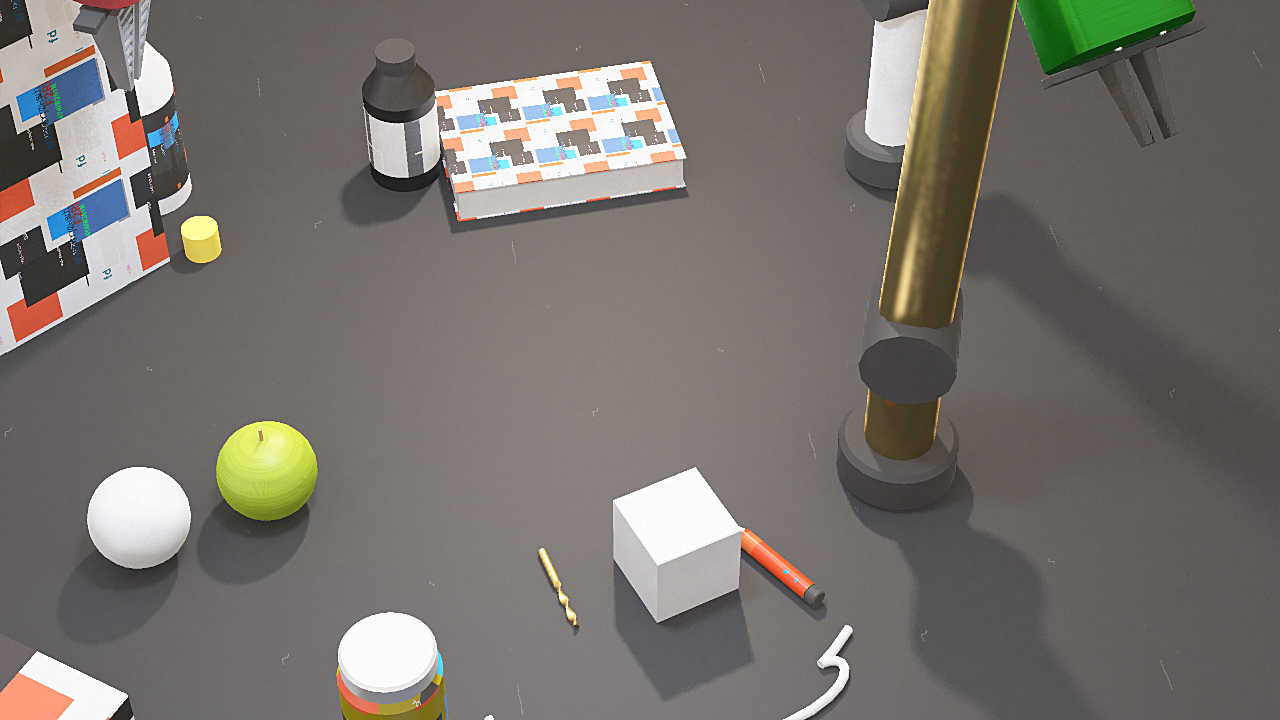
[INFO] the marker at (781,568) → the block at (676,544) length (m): 0.09
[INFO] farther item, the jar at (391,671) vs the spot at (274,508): spot at (274,508)
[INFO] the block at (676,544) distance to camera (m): 1.45
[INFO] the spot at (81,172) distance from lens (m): 1.61
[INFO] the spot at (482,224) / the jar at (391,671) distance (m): 0.55
